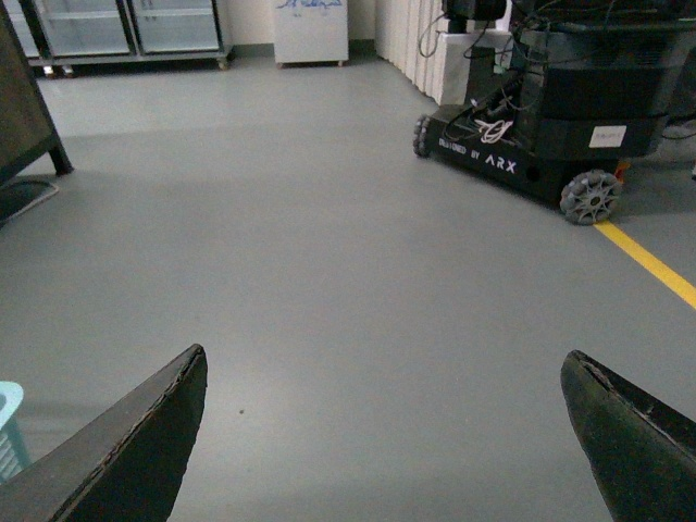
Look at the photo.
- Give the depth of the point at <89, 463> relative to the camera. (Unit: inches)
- About 2.5 inches
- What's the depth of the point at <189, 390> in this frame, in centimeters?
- About 8.9 centimeters
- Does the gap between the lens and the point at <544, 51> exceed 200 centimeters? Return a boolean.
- False
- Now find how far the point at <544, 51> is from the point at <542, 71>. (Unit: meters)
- About 0.045 meters
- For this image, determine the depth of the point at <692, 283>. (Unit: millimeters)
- About 1004 millimeters
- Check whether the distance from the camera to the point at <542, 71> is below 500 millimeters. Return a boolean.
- False
